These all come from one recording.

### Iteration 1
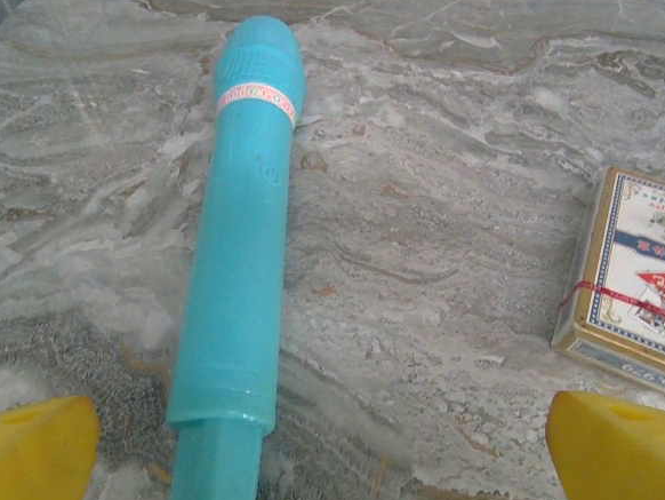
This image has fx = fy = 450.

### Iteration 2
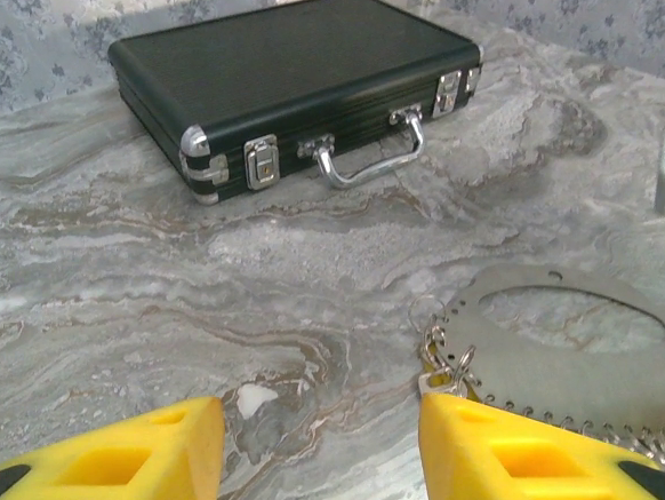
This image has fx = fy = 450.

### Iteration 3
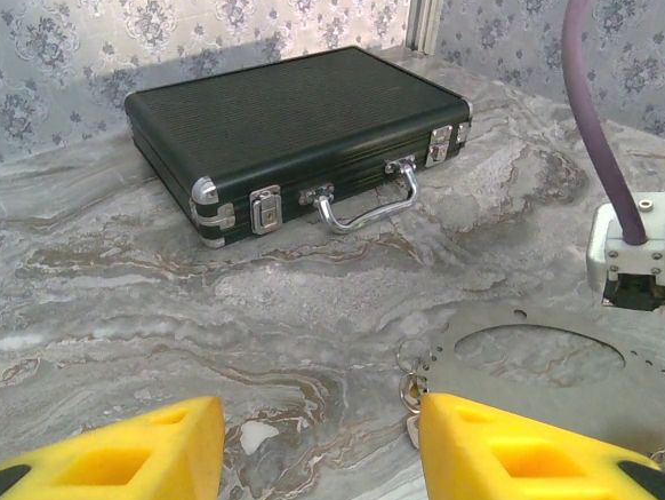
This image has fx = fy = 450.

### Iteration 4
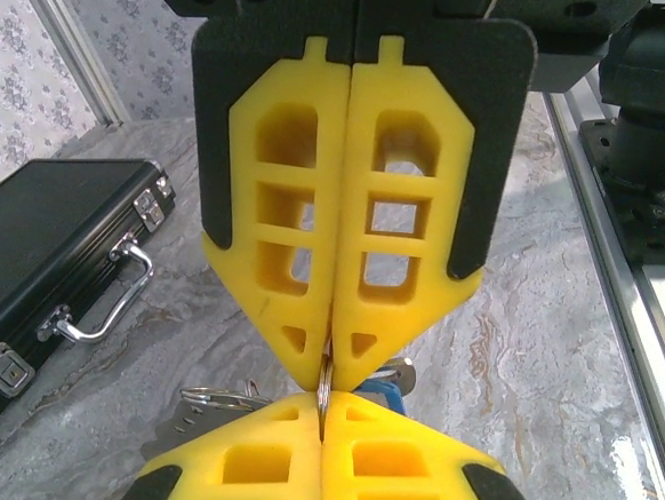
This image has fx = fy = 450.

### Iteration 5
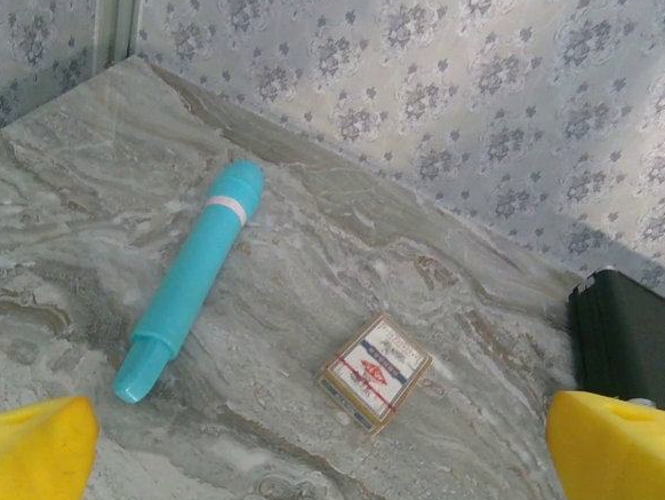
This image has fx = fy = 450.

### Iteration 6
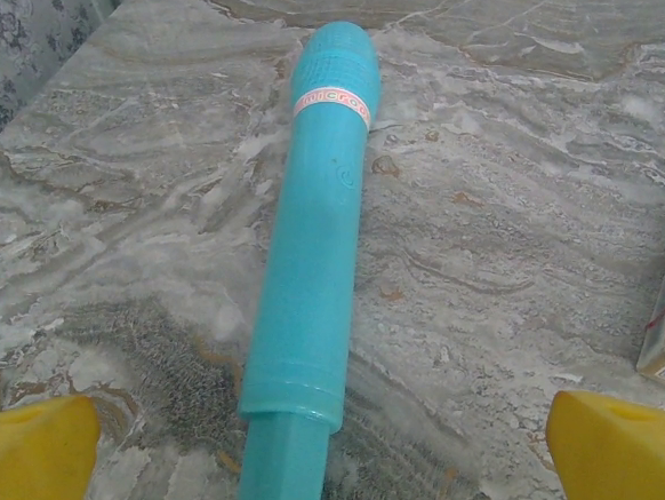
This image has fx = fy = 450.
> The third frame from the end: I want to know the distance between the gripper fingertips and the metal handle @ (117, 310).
The metal handle @ (117, 310) is 35.2 centimeters away.
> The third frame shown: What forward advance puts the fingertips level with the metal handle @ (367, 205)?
Close to 33.1 centimeters.
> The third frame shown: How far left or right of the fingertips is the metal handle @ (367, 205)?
Around 4.6 centimeters right.
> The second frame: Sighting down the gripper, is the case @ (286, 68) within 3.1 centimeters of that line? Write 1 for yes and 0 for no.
0
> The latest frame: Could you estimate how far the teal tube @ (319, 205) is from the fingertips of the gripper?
The fingertips are 9.1 centimeters from the teal tube @ (319, 205).
